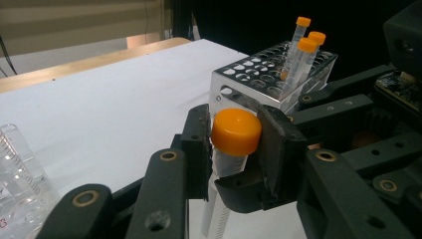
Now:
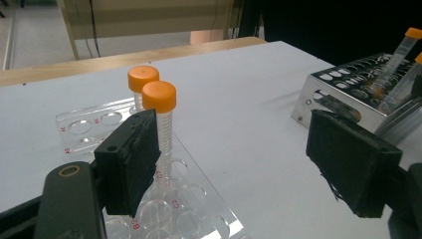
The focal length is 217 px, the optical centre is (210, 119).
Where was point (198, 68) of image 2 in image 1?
[112, 78]
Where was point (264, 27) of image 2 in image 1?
[197, 26]
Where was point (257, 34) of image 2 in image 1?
[191, 33]
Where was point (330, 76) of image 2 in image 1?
[234, 70]
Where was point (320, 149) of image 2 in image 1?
on the gripper
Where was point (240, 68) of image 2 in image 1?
[158, 72]
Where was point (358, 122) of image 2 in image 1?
hidden
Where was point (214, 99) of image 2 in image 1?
[127, 109]
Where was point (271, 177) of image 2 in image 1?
hidden
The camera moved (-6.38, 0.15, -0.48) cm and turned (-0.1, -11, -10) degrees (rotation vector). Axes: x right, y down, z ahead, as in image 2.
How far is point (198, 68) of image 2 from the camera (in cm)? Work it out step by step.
Same point in image 1: (112, 78)
Lens distortion: small
Corrected for the turn = (112, 78) rotated by (0.1, 11, 10) degrees = (166, 68)
Disparity in x = 166 - 198 = -32 px
Pixels from centre = 166 - 210 = -44 px
Depth = (focal length * move right - pixels from centre * move ahead) / disparity = (217 * (-6.38) - (-44) * (-0.48)) / (-32) = (-1384.46 - 21.12) / (-32) = -1405.58 / (-32) = 43.9 cm
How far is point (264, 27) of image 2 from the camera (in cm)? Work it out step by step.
Same point in image 1: (197, 26)
Lens distortion: small
Corrected for the turn = (197, 26) rotated by (0.1, 11, 10) degrees = (255, 27)
Disparity in x = 255 - 264 = -9 px, too small to triangulate
Estimated depth ~ 150.3 cm
